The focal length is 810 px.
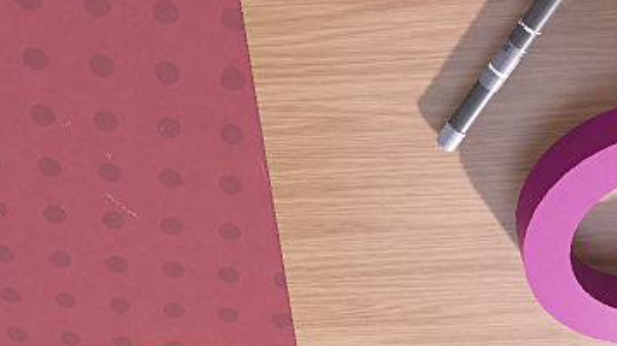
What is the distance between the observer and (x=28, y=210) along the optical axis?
380 millimetres

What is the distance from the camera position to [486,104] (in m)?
0.320

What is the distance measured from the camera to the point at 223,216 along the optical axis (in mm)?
373

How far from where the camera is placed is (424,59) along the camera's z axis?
1.048 feet

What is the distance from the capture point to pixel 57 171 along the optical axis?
0.366 m

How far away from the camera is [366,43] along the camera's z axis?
12.52 inches

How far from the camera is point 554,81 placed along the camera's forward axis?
1.050 ft

